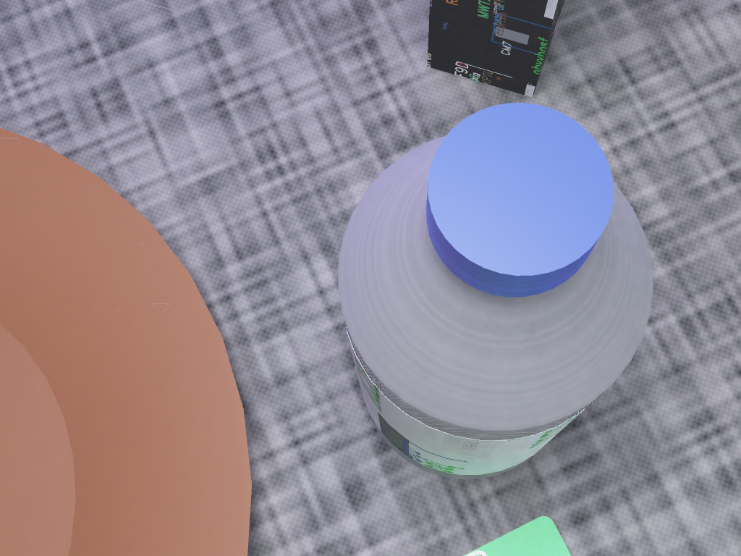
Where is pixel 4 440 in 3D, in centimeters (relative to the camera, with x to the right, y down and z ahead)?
(-11.4, 5.1, 31.2)

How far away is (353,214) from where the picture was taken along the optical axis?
213mm

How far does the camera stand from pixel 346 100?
1.132 ft

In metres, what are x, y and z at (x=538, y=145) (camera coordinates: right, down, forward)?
(0.027, -0.022, 0.165)

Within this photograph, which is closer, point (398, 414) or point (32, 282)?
point (398, 414)

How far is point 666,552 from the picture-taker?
0.984ft

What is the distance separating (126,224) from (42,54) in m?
0.080

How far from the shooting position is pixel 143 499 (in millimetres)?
299

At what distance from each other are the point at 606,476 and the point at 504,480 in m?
0.031

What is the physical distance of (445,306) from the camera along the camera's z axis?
0.600 feet

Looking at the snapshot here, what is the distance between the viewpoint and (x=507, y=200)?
0.531 ft

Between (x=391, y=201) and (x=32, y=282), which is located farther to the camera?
(x=32, y=282)

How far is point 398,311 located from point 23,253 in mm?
175

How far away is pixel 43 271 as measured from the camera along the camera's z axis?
32.0 cm

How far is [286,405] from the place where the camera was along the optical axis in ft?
1.037

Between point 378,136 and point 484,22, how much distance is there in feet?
0.181

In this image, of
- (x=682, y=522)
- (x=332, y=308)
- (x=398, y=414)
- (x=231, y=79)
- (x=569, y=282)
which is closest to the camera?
(x=569, y=282)
